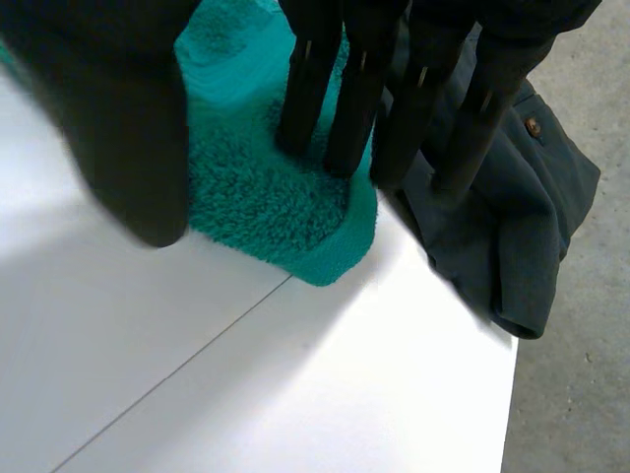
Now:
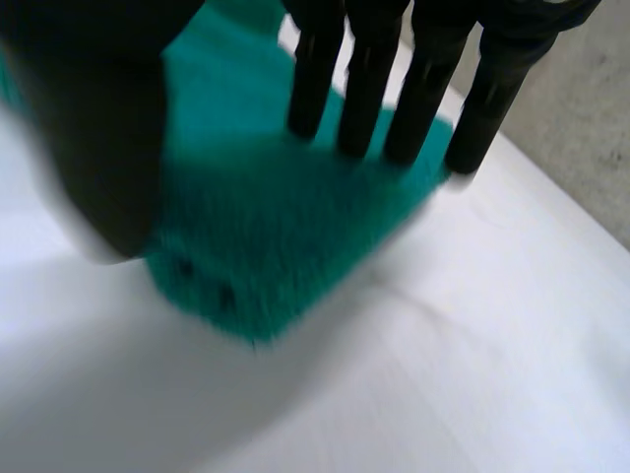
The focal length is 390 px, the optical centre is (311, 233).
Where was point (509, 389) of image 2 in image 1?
out of view
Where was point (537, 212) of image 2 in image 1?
out of view
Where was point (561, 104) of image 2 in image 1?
out of view
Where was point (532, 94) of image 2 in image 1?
out of view
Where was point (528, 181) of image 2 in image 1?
out of view
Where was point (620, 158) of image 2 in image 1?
out of view
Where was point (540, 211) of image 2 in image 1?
out of view
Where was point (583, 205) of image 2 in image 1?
out of view
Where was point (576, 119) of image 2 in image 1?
out of view
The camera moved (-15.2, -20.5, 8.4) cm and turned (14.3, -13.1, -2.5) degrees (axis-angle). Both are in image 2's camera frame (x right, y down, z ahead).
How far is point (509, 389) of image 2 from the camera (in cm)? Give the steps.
Match in image 1: out of view, so can't triangulate
Depth by eye ~ 19.0 cm
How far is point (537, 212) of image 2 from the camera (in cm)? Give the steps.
Match in image 1: out of view, so can't triangulate
Depth by eye ~ 41.7 cm
